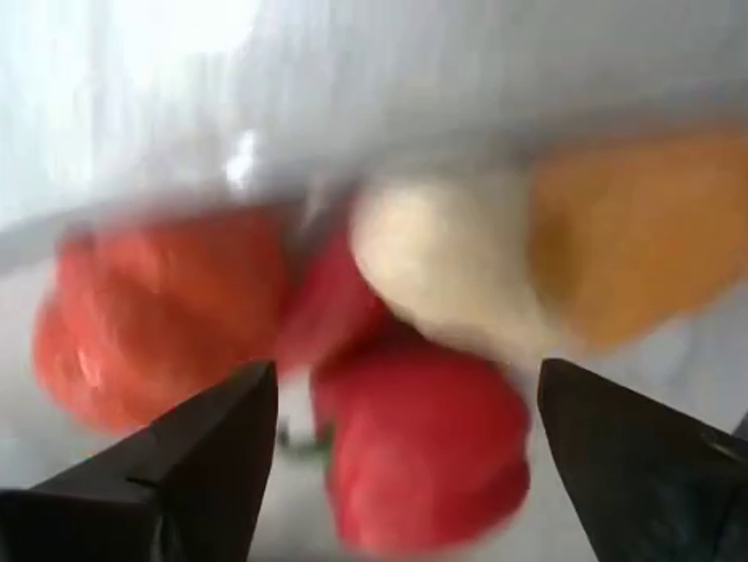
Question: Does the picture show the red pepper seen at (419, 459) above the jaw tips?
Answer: no

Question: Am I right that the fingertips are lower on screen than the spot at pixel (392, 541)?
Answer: no

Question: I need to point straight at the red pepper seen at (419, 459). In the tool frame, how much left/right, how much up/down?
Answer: right by 0.9cm, down by 5.4cm

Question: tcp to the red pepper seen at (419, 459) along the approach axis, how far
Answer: 4.6cm

